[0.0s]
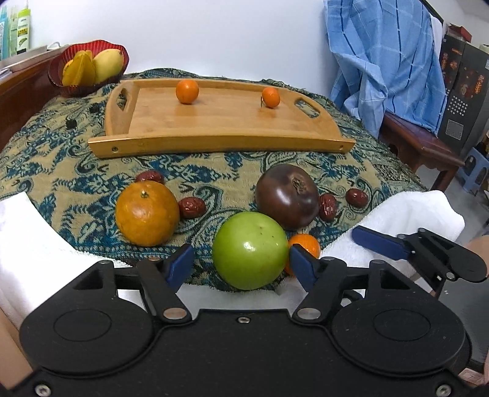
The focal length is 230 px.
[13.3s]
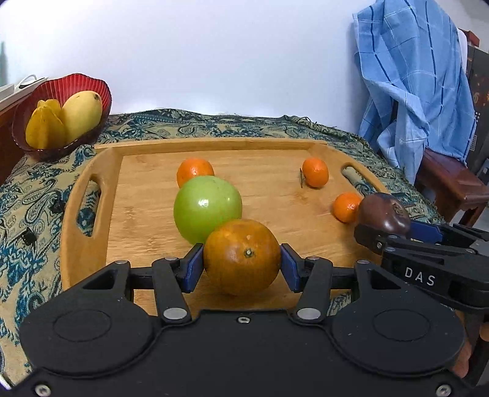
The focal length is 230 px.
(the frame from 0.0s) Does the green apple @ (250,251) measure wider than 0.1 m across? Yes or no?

no

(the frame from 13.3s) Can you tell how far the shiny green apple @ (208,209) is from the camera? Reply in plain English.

Roughly 0.172 m from the viewpoint.

